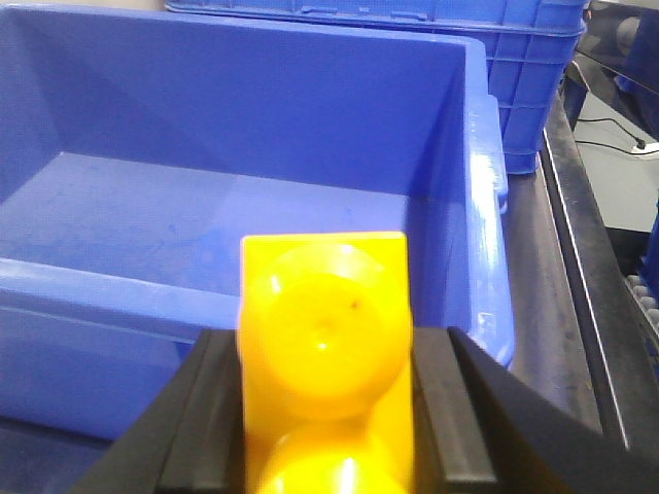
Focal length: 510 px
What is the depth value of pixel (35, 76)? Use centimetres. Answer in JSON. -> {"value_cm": 55.1}
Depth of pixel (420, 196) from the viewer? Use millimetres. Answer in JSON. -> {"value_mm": 544}
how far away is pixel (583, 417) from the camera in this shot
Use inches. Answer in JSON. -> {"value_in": 13.8}
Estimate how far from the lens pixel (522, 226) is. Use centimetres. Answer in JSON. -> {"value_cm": 52.0}
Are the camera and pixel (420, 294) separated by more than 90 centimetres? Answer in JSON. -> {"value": false}
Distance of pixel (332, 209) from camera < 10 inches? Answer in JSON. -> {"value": false}
